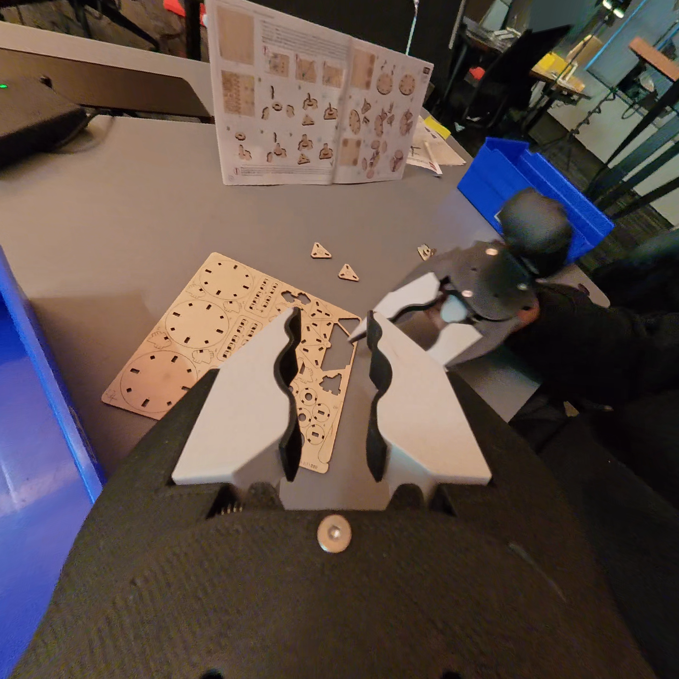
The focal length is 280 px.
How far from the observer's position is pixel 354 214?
455 millimetres

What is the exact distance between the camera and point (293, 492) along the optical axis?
234 millimetres

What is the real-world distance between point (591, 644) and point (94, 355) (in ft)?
0.975

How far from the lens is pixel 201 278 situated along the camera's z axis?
0.292m

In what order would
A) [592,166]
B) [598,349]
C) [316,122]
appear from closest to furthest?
[598,349], [316,122], [592,166]

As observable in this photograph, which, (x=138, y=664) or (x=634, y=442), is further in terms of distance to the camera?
(x=634, y=442)

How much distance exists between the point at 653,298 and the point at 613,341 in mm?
939

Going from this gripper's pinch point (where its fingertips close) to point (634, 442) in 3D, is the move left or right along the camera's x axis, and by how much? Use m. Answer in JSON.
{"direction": "right", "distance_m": 0.290}

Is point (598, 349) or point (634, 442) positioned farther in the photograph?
point (598, 349)

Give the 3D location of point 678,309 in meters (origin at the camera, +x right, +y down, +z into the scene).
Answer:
(1.044, -0.091, 0.878)

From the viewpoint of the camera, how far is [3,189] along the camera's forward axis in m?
0.261

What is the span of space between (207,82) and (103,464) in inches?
23.12

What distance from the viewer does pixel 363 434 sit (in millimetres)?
281

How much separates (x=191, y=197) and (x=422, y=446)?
1.284 ft

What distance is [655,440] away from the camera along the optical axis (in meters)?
0.267

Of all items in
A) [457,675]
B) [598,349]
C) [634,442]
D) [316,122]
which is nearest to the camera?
[457,675]

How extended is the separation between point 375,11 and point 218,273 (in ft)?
1.352

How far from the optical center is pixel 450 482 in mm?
62

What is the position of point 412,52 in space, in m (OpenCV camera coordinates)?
(0.114, -0.446, 0.443)

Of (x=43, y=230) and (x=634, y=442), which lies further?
(x=634, y=442)

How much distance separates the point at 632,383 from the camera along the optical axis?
32.7 cm

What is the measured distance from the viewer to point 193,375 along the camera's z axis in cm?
24.5

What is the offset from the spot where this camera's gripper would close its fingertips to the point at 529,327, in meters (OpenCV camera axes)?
(0.217, 0.000, 0.174)

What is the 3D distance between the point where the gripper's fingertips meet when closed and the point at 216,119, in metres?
0.336

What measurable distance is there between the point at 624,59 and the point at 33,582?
7999mm

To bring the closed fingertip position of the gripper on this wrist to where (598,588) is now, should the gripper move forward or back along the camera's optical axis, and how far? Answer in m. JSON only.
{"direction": "back", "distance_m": 0.105}

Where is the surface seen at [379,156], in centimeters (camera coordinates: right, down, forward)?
(7.0, -31.9, 49.8)
